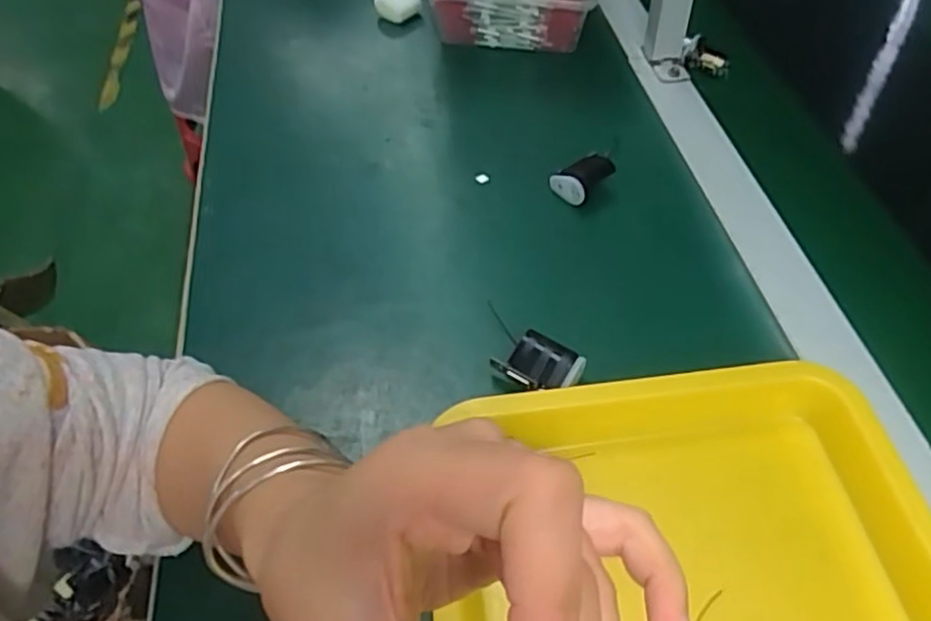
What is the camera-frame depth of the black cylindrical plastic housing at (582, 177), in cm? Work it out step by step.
Opposite edges: (606, 155), (563, 203)
Real size across the view ~ 5.1 cm
Size in pixels = sqrt((606 - 563)**2 + (203 - 155)**2) = 64 px
Focal length ~ 680 px
Distance from the camera = focal length * real size / size in pixels = 680 * 5.1 / 64 = 54.2 cm
